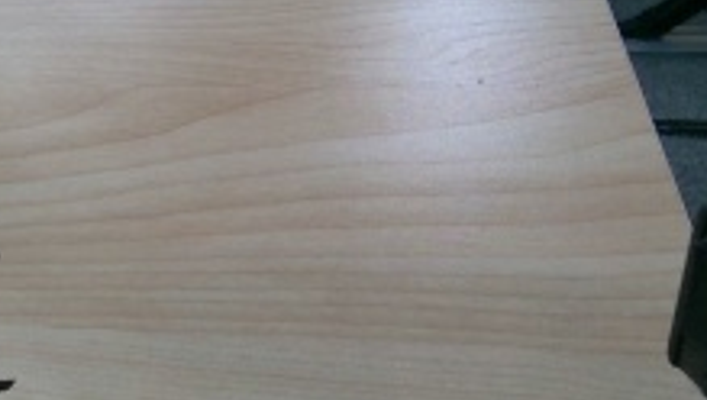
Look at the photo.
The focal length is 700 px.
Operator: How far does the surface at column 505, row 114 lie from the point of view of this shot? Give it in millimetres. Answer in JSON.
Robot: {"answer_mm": 189}
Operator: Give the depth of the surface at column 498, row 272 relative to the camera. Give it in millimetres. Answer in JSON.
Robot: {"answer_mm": 152}
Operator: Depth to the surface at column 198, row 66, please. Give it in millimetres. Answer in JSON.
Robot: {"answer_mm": 208}
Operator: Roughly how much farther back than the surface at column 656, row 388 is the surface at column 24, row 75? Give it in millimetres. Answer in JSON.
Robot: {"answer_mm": 76}
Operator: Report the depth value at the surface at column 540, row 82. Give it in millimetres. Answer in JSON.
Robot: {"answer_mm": 198}
